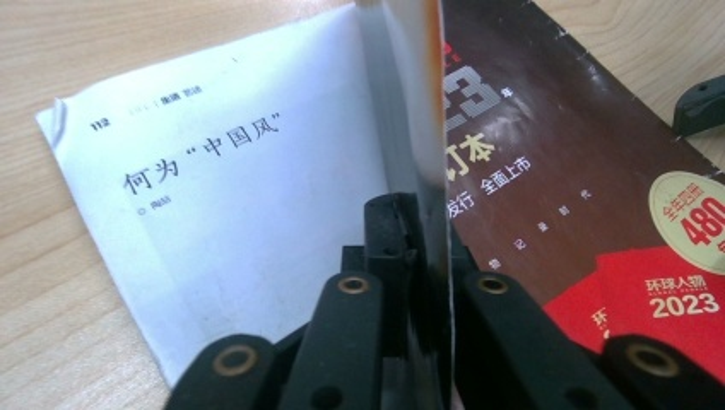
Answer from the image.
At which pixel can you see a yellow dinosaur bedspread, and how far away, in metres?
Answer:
There isn't a yellow dinosaur bedspread in this view.
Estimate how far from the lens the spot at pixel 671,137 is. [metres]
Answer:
0.162 metres
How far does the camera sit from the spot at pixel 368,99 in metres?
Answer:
0.150 metres
